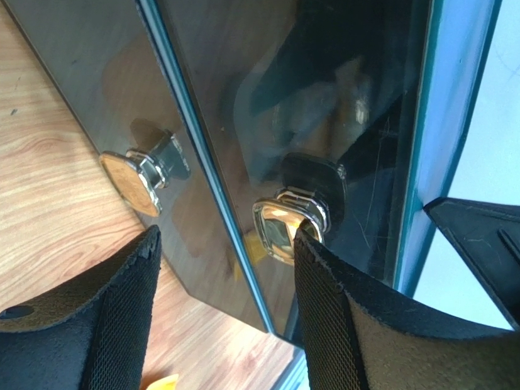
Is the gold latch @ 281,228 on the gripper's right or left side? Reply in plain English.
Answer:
Relative to the gripper, the gold latch @ 281,228 is on the right.
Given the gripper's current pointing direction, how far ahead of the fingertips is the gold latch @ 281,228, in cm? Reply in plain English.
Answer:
In the gripper's forward direction, the gap from the tips to the gold latch @ 281,228 measures 1.0 centimeters.
